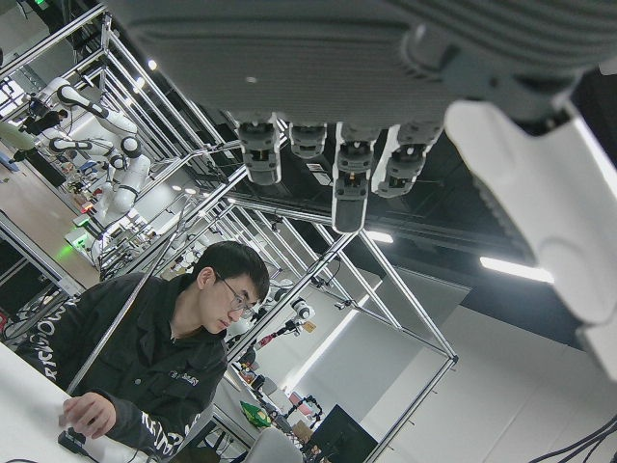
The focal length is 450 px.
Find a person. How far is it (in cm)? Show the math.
Location: (165, 357)
Endpoints: (125, 275), (193, 420)
Span in the image = √((193 - 125)² + (420 - 275)²) = 160 px
Physical span ≈ 45.0 cm
Distance from the camera = focal length · physical span / span in the image = 450 · 45.0 / 160 = 126.6 cm
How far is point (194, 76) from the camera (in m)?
0.089
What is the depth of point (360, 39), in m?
0.076
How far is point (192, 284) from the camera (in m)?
1.300
